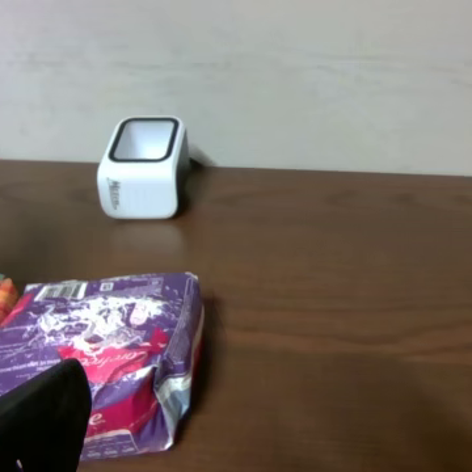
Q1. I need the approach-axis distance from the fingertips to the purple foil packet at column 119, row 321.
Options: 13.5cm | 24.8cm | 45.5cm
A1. 13.5cm

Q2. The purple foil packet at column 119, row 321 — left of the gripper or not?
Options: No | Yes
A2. Yes

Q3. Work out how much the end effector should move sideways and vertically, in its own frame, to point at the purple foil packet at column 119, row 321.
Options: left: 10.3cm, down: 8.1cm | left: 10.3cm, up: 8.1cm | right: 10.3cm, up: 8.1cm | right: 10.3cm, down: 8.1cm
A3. left: 10.3cm, down: 8.1cm

